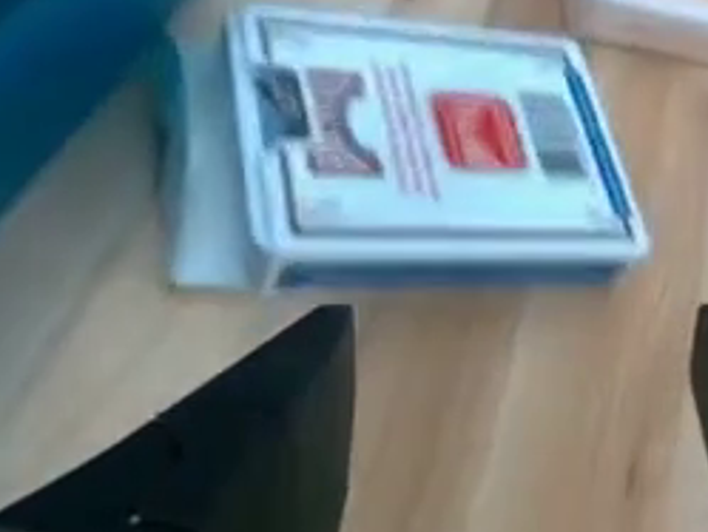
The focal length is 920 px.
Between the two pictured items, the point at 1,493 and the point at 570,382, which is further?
the point at 570,382

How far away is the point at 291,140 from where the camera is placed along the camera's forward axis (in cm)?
19.2

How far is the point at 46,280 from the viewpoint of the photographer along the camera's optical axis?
7.24 inches

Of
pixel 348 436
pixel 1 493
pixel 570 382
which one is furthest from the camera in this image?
pixel 570 382

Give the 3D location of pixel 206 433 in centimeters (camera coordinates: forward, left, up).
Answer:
(7.5, 1.1, -1.3)

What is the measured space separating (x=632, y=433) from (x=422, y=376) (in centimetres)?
5.1

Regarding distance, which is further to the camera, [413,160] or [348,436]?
[413,160]

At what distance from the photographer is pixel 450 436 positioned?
0.192 m

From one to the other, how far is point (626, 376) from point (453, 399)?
4.6cm

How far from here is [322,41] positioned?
0.208 meters

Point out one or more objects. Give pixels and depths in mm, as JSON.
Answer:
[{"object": "blue-and-white card pack", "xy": [427, 143], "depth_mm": 203}]

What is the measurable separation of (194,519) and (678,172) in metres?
0.222

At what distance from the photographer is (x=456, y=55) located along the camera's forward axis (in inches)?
8.65

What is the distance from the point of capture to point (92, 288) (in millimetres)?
186

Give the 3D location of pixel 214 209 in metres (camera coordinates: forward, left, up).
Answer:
(0.185, 0.027, 0.011)

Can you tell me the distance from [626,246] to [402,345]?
5.7 cm

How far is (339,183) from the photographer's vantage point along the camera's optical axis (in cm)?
19.1

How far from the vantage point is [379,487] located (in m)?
0.183
